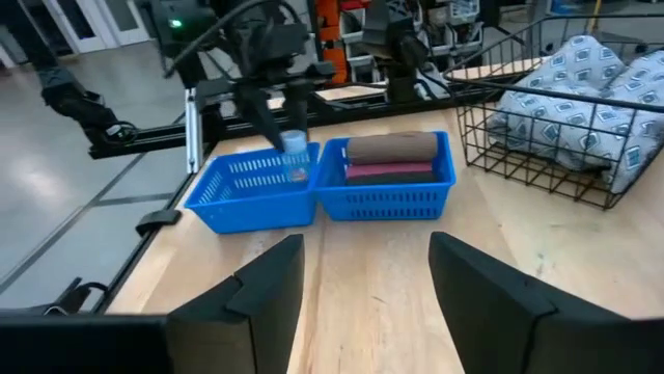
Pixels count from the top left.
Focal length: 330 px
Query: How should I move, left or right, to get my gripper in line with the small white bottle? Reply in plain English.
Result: The answer is left.
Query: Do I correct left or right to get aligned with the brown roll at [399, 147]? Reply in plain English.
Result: I'd say right.
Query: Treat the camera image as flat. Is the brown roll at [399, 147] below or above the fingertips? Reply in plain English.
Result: The brown roll at [399, 147] appears above the fingertips in the camera image.
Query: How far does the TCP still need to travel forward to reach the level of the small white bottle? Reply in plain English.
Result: Something like 12.3 in.
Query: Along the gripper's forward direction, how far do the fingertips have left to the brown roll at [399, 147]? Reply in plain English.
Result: Roughly 11.4 in ahead of the tips.
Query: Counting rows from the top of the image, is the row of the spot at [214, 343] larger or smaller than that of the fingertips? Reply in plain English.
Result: The row number is larger for the spot at [214, 343].
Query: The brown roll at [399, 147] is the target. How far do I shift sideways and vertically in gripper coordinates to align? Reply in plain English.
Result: It's 2.6 in to the right and 1.5 in down.
